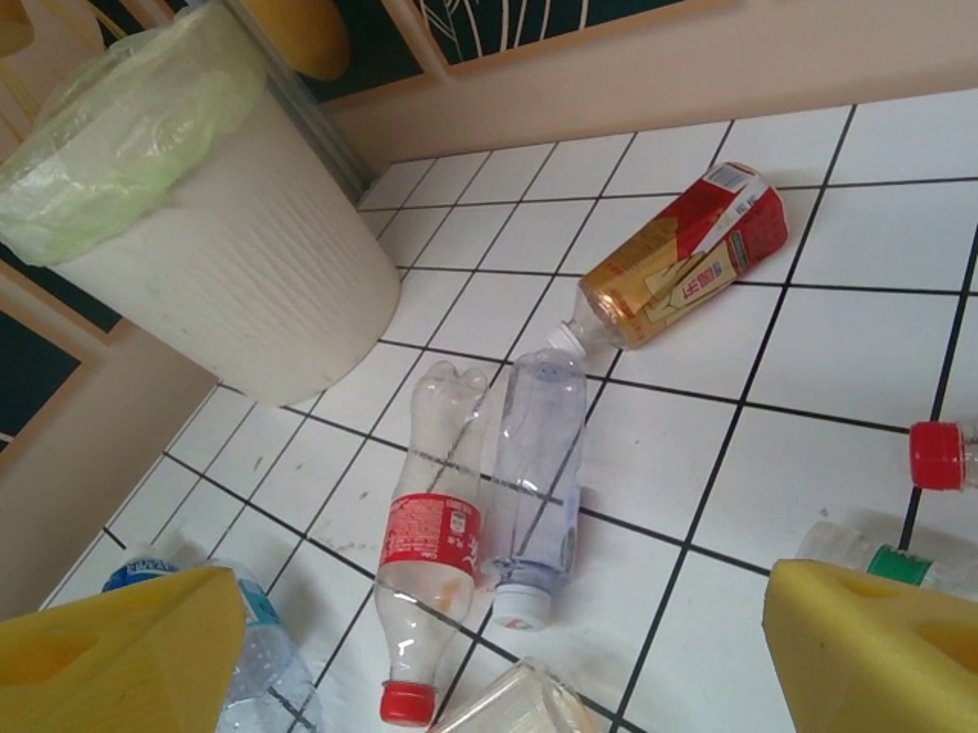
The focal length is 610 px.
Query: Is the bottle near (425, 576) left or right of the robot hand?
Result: From what I can see, left.
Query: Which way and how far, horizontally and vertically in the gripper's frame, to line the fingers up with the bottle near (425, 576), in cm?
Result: The gripper should go 4.1 centimetres to the left and 19.8 centimetres down.
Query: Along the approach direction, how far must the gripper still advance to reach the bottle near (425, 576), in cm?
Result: About 20.1 centimetres, forward only.
